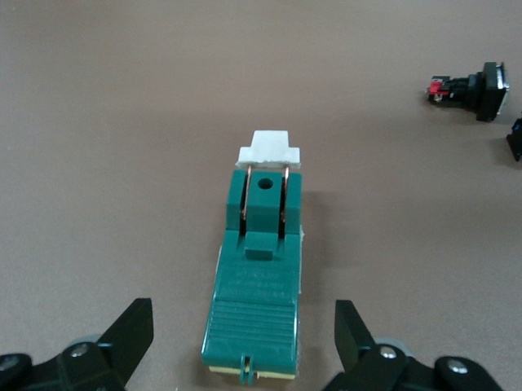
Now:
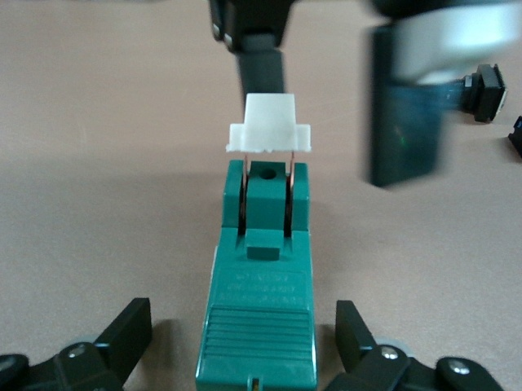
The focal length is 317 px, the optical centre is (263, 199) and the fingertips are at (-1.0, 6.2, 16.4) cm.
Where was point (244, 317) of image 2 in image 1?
[240, 308]
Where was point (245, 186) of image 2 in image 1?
[247, 194]
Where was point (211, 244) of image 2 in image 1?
[218, 241]
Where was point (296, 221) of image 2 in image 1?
[289, 226]
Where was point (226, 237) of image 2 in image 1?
[229, 238]
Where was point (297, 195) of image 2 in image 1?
[290, 203]
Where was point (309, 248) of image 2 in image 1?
[299, 250]
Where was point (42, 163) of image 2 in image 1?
[71, 160]
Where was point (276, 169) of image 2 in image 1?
[274, 179]
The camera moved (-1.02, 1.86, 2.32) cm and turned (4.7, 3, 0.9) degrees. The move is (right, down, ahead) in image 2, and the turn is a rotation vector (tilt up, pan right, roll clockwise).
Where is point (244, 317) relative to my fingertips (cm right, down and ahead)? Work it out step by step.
Match in image 1: (240, 308)
Lens distortion: small
Corrected for the turn = (240, 308) rotated by (-4.7, -3, -0.9) degrees = (224, 339)
Disparity in y = 339 - 317 = 22 px
Pixels from centre = 339 - 199 = 140 px
Depth = (focal length * move down - pixels from centre * move ahead) / disparity = (317 * 1.86 - 140 * 2.32) / 22 = (589.62 - 324.8) / 22 = 264.82 / 22 = 12.0 cm
Right of the camera = (x - centre x) * depth / focal length = (244 - 263) * 12.0 / 317 = -0.7 cm
Down from the camera = (y - centre y) * depth / focal length = (317 - 199) * 12.0 / 317 = 4.5 cm
Offset = (right, down, depth) - fingertips = (-0.7, 4.5, 12.0) - (-1.0, 6.2, 16.4) = (0.3, -1.7, -4.4) cm
Between the fingers? no
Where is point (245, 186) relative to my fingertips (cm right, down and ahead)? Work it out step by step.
Match in image 1: (247, 194)
Lens distortion: small
Corrected for the turn = (247, 194) rotated by (-4.7, -3, -0.9) degrees = (230, 220)
Disparity in y = 220 - 186 = 34 px
Pixels from centre = 220 - 199 = 21 px
Depth = (focal length * move down - pixels from centre * move ahead) / disparity = (317 * 1.86 - 21 * 2.32) / 34 = (589.62 - 48.72) / 34 = 540.9 / 34 = 15.9 cm
Right of the camera = (x - centre x) * depth / focal length = (245 - 263) * 15.9 / 317 = -0.9 cm
Down from the camera = (y - centre y) * depth / focal length = (186 - 199) * 15.9 / 317 = -0.7 cm
Offset = (right, down, depth) - fingertips = (-0.9, -0.7, 15.9) - (-1.0, 6.2, 16.4) = (0.1, -6.9, -0.5) cm
Between the fingers? no
